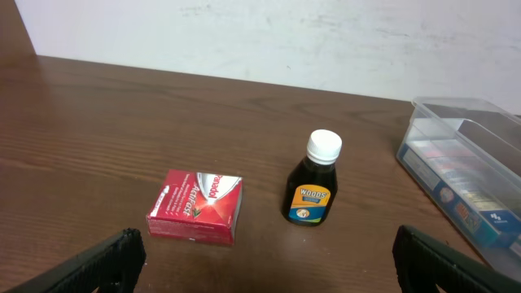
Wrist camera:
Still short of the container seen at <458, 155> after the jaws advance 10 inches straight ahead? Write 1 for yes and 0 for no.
0

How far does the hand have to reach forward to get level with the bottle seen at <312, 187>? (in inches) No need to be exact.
6 inches

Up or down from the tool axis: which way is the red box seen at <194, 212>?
down

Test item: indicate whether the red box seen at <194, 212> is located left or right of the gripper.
left

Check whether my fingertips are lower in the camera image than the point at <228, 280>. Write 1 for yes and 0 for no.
0

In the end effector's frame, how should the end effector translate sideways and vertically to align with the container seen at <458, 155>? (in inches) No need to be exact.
10 inches right and 3 inches down

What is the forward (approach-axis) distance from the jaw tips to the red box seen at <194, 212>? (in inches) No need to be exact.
5 inches

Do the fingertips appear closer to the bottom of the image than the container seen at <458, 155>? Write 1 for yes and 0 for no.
1

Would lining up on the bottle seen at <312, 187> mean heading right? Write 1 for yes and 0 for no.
1

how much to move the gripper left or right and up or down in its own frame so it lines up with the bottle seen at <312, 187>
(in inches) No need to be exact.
2 inches right and 3 inches down

